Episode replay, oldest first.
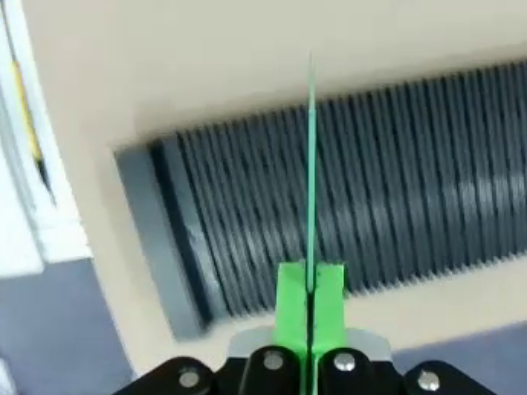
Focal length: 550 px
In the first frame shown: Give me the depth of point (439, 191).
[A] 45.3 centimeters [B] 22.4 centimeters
A
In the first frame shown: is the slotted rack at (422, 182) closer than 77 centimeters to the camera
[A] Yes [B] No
A
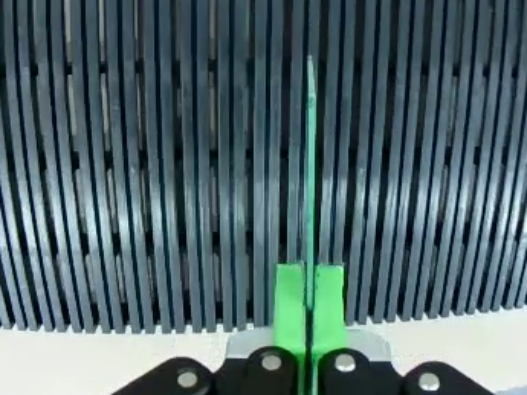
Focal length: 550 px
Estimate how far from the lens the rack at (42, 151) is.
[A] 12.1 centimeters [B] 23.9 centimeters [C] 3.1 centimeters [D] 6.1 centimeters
B
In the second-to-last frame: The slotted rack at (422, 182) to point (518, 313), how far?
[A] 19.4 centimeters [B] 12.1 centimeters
A
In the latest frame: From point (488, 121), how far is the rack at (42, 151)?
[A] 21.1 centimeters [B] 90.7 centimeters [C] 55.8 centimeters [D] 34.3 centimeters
A
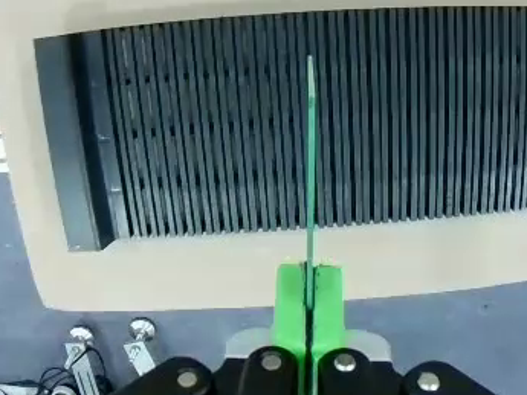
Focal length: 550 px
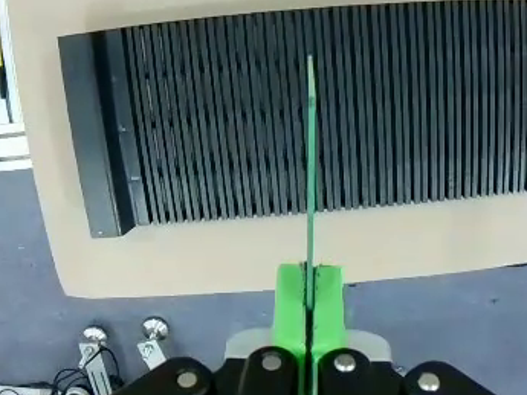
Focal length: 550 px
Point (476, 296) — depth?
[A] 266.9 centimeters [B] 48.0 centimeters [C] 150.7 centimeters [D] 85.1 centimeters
C
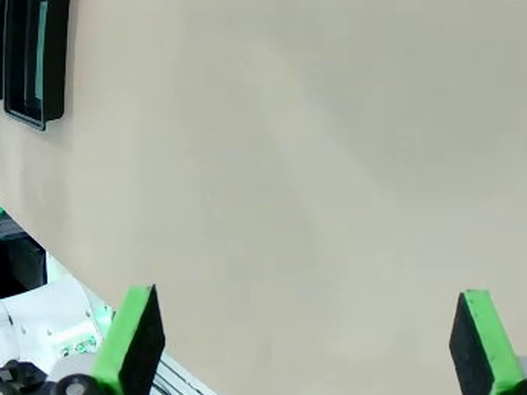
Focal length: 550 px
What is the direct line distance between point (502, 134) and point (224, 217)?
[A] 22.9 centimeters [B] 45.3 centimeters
A
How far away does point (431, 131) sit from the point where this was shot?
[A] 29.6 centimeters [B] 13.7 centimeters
A
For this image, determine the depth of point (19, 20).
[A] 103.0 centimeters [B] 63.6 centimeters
B
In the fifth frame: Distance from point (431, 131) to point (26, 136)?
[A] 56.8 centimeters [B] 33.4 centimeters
A
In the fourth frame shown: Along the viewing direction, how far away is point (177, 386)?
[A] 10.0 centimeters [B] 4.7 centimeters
A
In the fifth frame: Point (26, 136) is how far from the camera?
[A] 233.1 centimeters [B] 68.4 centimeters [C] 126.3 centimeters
B
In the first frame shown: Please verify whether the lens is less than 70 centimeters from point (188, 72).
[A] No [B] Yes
B
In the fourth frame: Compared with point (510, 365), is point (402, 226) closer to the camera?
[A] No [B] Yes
B
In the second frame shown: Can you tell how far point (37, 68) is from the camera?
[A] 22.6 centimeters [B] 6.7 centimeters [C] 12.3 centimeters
A
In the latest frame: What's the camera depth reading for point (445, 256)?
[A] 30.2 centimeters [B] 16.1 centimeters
A
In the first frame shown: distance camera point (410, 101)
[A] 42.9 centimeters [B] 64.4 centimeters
A
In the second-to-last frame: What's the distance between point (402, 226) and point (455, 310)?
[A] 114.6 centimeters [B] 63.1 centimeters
A
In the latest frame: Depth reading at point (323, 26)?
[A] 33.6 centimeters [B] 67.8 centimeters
A
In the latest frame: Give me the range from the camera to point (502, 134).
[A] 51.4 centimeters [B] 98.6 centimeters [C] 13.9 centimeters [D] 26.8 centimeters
D
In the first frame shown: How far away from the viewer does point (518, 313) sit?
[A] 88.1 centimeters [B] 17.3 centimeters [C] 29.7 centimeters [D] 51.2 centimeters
D
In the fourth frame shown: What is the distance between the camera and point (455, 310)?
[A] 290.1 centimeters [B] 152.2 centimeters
B
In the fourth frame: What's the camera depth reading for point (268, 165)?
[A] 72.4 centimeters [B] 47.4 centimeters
B
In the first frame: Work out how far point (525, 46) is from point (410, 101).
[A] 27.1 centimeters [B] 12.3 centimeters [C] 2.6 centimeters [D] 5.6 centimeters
B
